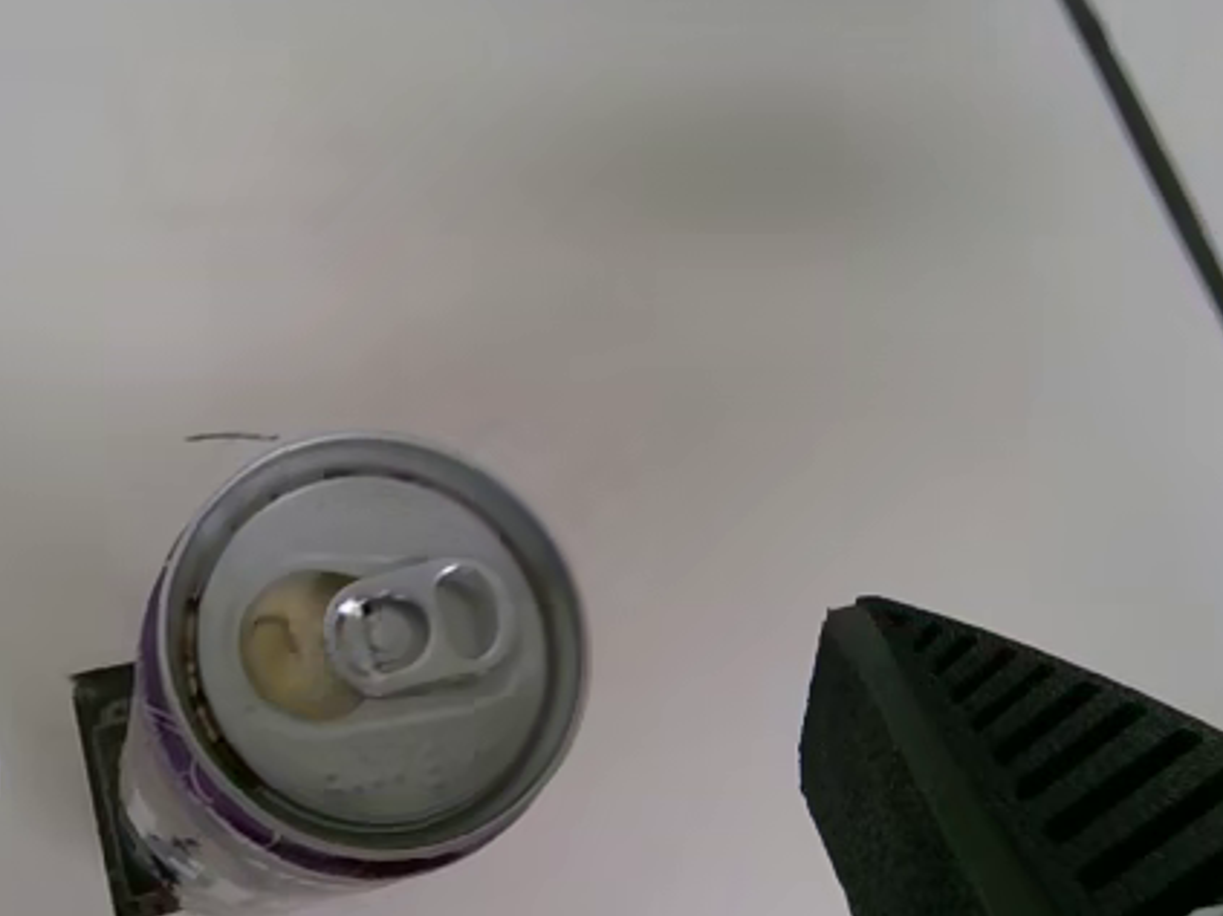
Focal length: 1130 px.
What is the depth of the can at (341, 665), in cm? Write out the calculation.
True size ≈ 5.5 cm
Edges: (283, 448), (397, 875)
Size in pixels = √((397 - 283)² + (875 - 448)²) = 442 px
Distance = focal length · true size / size in pixels = 1130 · 5.5 / 442 = 14.1 cm
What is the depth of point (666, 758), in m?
0.313
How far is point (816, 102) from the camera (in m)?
0.420
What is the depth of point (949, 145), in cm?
43.5
